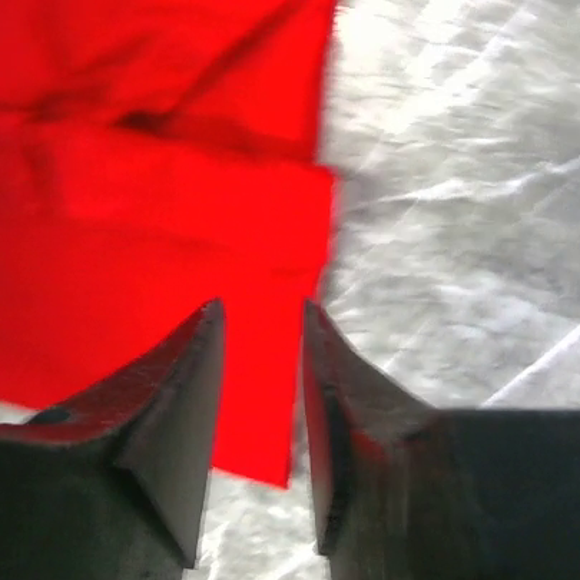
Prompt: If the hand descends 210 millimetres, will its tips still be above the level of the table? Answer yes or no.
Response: no

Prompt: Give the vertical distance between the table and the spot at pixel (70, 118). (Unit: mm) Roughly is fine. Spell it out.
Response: twenty millimetres

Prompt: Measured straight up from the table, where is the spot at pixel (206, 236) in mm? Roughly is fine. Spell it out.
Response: twenty-eight millimetres

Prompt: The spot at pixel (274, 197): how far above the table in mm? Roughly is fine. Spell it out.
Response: twenty-eight millimetres

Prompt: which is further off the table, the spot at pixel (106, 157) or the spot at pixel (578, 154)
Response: the spot at pixel (106, 157)

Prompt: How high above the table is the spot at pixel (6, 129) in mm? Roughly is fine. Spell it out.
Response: twenty-five millimetres

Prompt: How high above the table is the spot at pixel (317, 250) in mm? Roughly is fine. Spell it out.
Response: twenty-four millimetres

